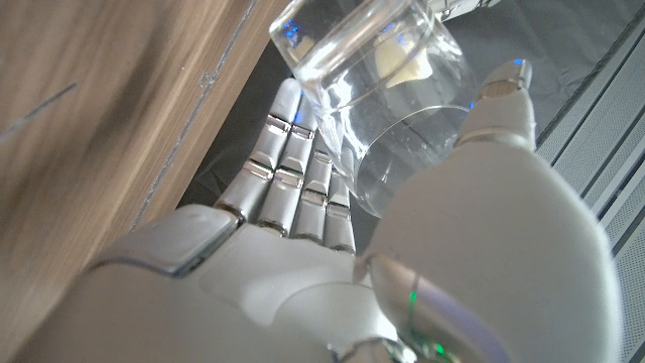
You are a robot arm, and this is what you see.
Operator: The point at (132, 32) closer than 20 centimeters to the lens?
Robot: Yes.
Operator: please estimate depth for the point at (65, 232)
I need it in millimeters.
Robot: 144 millimeters.
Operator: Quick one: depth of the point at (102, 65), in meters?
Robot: 0.100 meters.
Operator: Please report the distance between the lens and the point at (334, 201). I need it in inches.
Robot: 5.1 inches.
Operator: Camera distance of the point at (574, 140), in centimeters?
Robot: 132.7 centimeters.
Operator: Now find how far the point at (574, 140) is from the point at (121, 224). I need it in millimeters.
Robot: 2031 millimeters.
